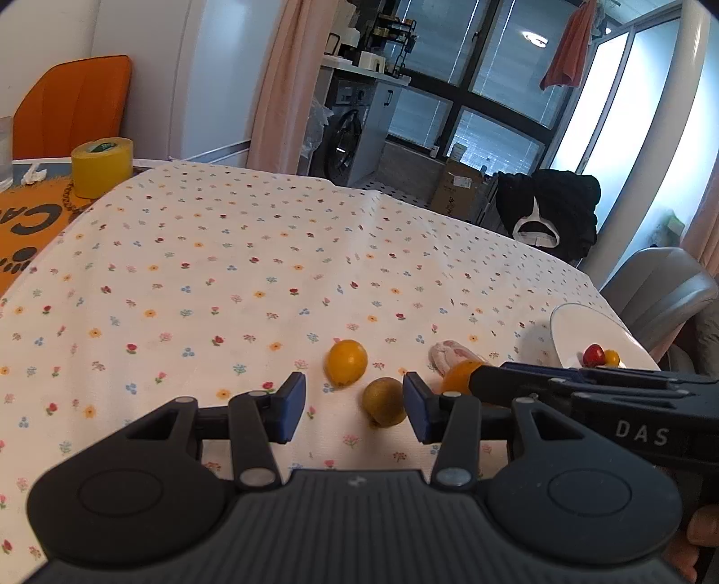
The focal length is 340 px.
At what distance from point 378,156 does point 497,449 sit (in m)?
2.67

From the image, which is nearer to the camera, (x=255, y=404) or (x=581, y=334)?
(x=255, y=404)

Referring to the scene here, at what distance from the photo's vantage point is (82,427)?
0.377ft

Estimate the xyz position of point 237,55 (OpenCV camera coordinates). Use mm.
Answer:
(-328, -676, 696)

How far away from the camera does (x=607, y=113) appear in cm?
123.8

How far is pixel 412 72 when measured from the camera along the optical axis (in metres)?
2.22

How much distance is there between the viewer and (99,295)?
6.54 inches

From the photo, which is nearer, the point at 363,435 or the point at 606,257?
the point at 363,435

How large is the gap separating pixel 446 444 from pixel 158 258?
0.25 metres

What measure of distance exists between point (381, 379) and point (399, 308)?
0.10 meters

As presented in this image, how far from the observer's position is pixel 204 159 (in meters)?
0.83

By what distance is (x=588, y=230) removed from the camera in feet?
3.21

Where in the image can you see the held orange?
(458,376)

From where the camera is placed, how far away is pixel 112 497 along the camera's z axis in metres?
0.04

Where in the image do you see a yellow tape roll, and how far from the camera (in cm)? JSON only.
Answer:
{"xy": [102, 165], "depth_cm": 26.0}

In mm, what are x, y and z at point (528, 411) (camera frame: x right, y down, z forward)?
(49, 32, 82)

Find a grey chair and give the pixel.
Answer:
[664, 292]

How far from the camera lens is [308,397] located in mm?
180

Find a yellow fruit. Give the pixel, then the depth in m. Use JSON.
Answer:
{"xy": [346, 361], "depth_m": 0.189}

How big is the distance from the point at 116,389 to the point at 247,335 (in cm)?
9.0

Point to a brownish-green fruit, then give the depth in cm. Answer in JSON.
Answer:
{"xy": [384, 400], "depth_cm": 17.4}

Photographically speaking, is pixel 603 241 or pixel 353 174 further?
pixel 353 174
